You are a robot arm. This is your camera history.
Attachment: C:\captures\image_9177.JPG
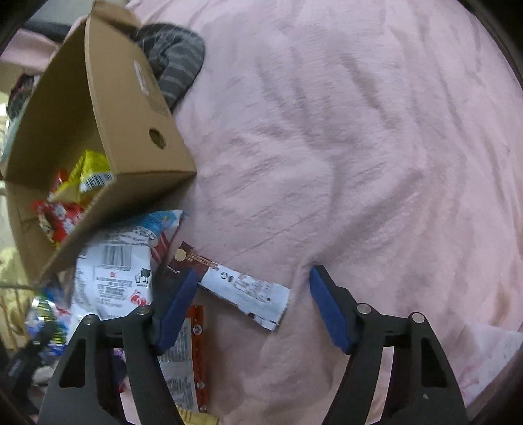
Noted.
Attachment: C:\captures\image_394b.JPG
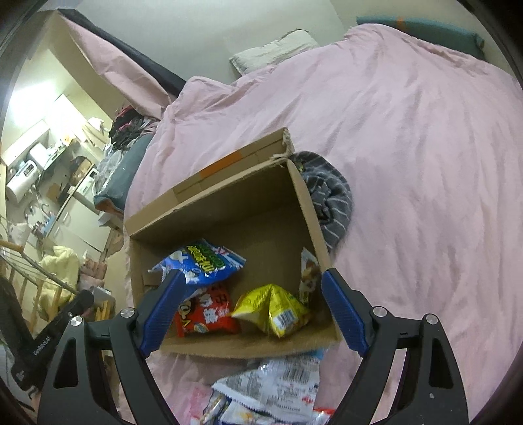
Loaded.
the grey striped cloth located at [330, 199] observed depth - 10.5 in.
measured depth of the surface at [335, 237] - 10.0 in.
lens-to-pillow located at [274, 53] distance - 40.9 in.
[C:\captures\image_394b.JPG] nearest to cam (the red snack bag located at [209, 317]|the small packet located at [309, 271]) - The small packet.
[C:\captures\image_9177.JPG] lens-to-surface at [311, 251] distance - 4.6 in.
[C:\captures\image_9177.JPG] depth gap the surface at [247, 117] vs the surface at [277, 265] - 0.9 in.
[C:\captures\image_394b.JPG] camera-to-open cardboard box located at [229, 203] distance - 10.1 in.
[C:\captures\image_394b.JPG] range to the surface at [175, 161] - 25.1 in.
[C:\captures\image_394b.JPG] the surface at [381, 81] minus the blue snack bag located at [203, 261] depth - 5.4 in.
